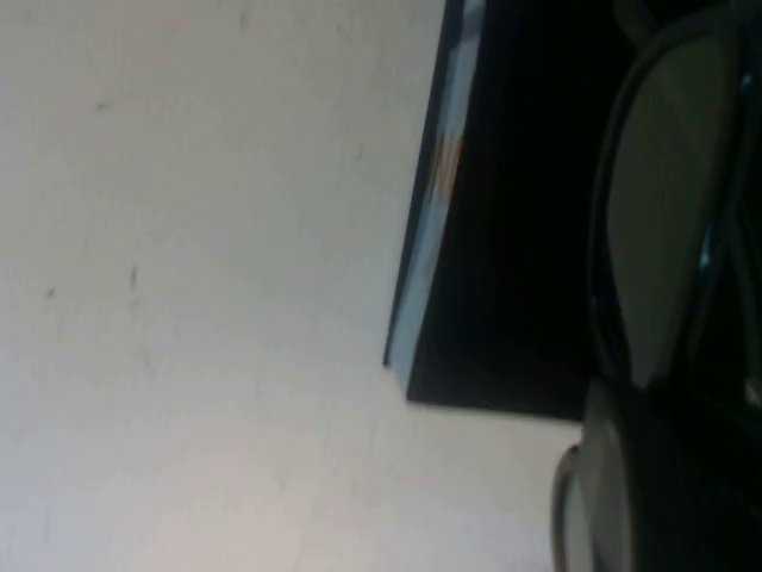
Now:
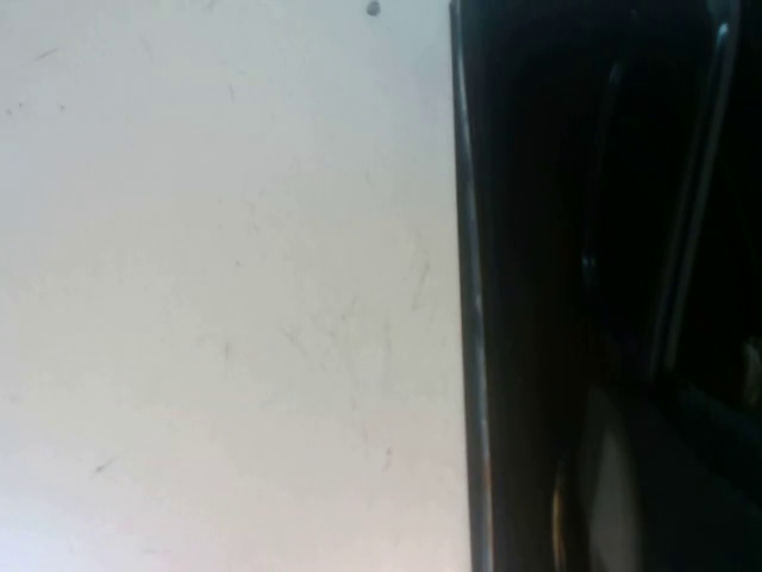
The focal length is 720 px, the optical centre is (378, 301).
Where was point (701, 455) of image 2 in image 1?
on the gripper
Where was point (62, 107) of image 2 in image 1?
out of view
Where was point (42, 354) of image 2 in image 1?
out of view
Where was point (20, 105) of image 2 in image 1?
out of view
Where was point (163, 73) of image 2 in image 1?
out of view
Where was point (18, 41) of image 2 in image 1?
out of view
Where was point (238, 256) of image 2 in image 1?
out of view
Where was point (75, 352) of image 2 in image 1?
out of view
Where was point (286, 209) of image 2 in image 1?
out of view
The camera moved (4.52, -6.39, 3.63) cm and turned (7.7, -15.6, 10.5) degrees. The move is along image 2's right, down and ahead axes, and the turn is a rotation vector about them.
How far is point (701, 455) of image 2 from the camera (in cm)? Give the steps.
In image 1: it moves with the camera, so can't triangulate
Estimated depth ≈ 8.7 cm
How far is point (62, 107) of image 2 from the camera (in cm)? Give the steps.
In image 1: out of view, so can't triangulate
Estimated depth ≈ 17.8 cm
